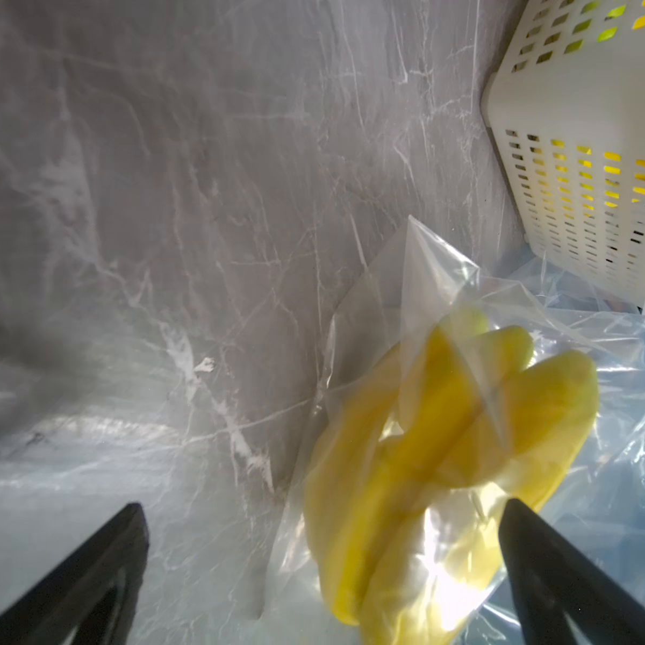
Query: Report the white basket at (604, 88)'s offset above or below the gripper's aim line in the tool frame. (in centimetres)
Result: up 10.0
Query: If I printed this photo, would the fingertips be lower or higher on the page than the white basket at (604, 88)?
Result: lower
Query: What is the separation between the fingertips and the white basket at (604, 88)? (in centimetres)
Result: 19.8
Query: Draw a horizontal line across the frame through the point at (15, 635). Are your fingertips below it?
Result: no
